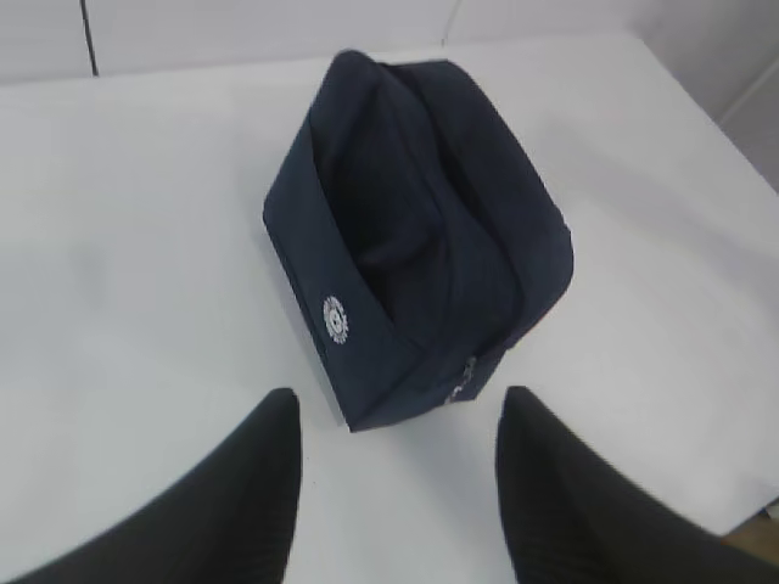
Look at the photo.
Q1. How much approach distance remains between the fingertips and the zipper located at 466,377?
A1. Something like 27.1 centimeters.

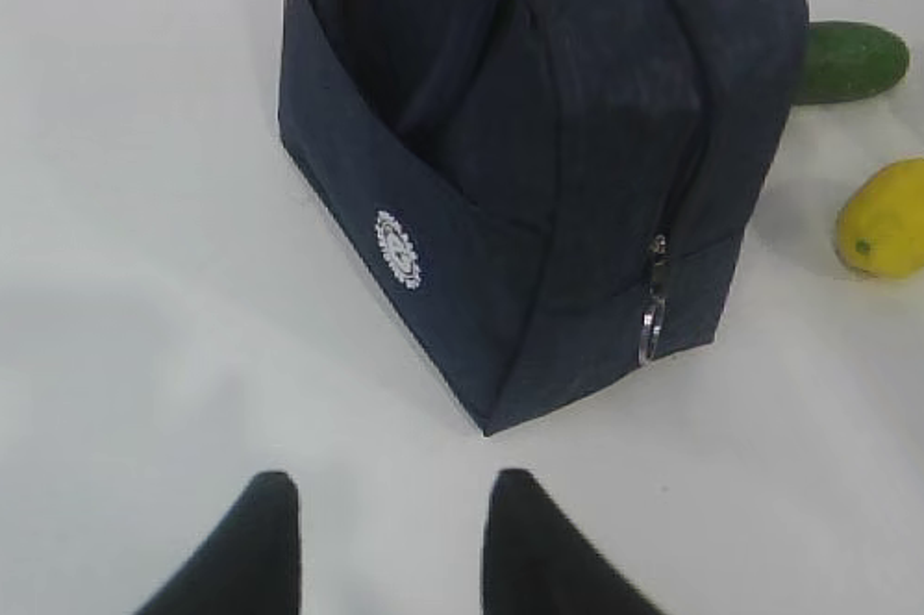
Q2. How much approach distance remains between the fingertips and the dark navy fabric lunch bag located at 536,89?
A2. Something like 17.9 centimeters.

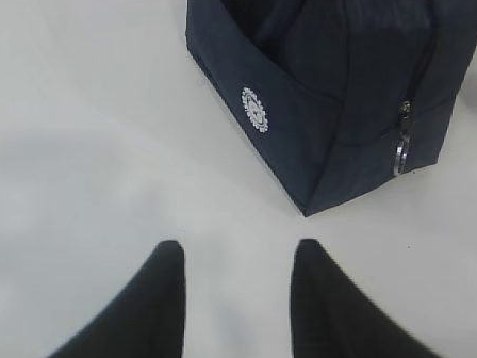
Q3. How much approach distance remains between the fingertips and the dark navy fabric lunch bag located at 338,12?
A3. Something like 17.8 centimeters.

